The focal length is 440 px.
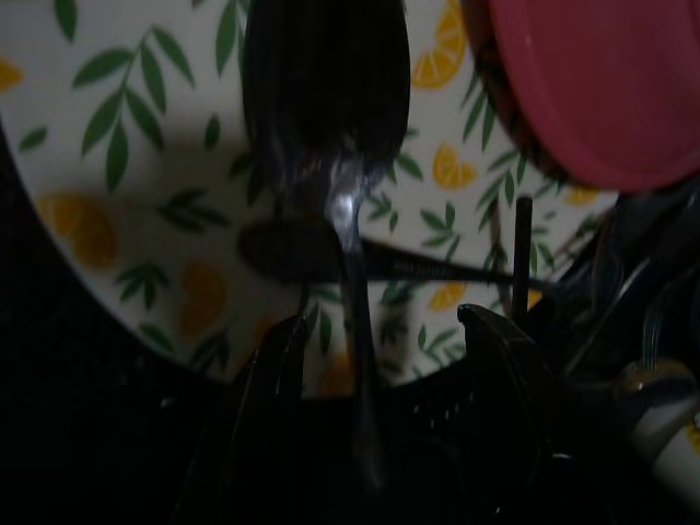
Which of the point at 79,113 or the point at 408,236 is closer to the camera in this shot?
the point at 79,113

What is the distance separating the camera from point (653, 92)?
159mm

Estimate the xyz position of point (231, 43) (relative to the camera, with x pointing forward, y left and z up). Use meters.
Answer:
(0.097, 0.027, 0.047)

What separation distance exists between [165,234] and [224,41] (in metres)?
0.049

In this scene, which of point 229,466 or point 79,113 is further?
point 79,113

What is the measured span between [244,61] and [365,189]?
4.1cm

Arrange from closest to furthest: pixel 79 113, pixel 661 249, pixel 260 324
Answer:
1. pixel 79 113
2. pixel 260 324
3. pixel 661 249

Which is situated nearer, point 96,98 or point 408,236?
point 96,98

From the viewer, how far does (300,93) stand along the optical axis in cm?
10.3

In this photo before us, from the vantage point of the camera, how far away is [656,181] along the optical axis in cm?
18.0

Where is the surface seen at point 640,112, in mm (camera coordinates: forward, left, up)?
(160, -105, 52)

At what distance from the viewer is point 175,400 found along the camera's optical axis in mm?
136

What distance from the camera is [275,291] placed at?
0.132 meters

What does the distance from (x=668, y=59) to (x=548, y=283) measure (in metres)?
0.091

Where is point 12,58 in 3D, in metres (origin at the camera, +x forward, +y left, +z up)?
(0.086, 0.067, 0.039)

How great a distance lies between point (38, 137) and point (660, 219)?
0.234 metres

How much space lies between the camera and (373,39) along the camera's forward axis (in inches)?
3.99

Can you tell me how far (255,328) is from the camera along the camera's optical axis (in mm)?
136

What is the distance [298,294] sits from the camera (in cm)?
13.5

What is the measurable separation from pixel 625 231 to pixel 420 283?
105mm

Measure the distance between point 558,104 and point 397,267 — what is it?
0.241ft

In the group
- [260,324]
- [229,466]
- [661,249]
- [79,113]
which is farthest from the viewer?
[661,249]

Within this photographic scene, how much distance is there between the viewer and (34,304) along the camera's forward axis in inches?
4.24
